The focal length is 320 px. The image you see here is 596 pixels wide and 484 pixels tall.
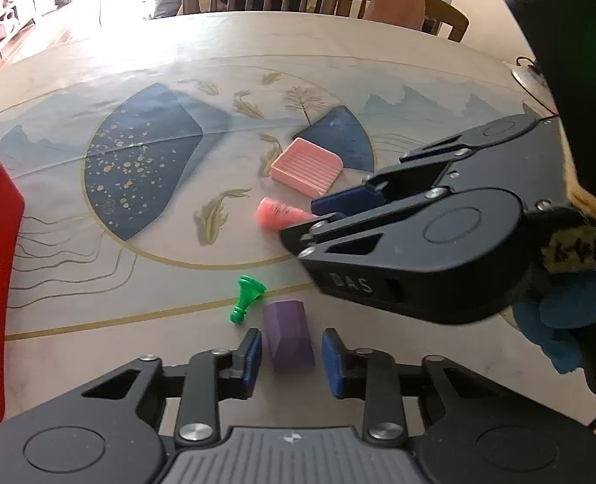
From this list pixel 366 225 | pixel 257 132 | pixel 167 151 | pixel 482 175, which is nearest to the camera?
pixel 482 175

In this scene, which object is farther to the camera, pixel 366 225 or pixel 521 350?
pixel 521 350

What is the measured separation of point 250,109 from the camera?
0.274m

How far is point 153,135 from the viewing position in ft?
0.789

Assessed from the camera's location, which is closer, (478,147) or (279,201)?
(478,147)

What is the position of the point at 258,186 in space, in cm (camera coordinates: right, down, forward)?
(-2.8, -3.9, 22.5)

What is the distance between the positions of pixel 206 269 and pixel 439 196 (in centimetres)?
13.5

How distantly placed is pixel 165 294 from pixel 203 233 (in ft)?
0.152

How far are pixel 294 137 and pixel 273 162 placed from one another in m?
0.048

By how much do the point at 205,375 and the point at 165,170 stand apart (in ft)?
0.593

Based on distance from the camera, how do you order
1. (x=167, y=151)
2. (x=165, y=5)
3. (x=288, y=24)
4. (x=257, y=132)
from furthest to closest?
(x=165, y=5), (x=288, y=24), (x=257, y=132), (x=167, y=151)

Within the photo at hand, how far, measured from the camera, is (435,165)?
0.452 ft

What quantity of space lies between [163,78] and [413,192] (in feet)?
0.920

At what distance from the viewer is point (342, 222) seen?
0.126 metres

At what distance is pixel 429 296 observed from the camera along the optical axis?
0.075 m

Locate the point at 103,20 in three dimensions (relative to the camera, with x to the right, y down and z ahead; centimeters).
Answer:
(-180.5, -214.1, 210.2)

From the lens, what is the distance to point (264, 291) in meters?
0.184

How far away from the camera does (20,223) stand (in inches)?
7.01

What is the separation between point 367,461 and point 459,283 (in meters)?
0.044

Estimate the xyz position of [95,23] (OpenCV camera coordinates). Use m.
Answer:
(-1.909, -2.141, 2.111)

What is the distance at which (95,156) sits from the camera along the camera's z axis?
22.1cm

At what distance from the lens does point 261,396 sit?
0.498 ft

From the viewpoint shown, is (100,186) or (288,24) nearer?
(100,186)
